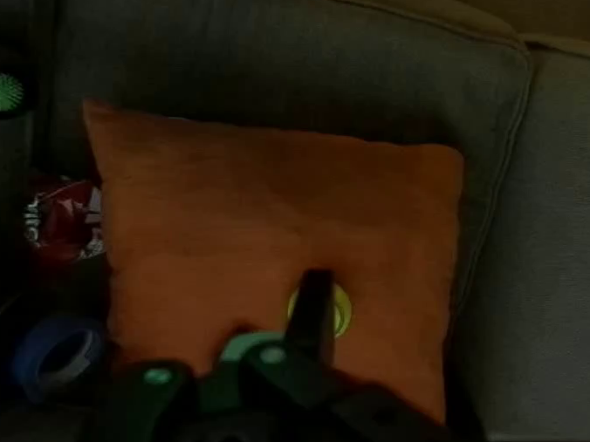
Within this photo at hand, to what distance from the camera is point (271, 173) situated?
67.3 cm

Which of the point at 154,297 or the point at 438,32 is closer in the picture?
the point at 154,297

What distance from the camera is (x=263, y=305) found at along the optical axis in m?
0.67

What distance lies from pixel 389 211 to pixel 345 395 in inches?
23.46

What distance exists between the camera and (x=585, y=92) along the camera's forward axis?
2.365 feet

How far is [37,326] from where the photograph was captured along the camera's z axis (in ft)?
2.47

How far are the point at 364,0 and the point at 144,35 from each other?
0.815 feet

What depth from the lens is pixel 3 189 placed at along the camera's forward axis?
29.46 inches

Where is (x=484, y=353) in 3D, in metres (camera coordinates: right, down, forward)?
(0.254, 0.178, 0.831)

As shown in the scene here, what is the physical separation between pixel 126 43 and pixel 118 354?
0.35m

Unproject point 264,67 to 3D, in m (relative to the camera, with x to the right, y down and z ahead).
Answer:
(-0.034, -0.176, 0.745)

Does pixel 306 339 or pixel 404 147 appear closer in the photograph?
pixel 306 339

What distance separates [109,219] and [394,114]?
1.151 ft

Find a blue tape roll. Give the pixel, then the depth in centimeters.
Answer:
(57, 357), 80.6 centimeters

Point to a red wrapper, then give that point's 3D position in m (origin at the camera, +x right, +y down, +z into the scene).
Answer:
[64,219], at (-0.245, -0.002, 0.730)

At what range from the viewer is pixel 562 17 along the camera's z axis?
1.17 metres

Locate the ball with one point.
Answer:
(343, 310)

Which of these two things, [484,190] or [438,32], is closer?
[438,32]

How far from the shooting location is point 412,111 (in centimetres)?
78.6

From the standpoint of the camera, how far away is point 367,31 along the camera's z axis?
746 millimetres
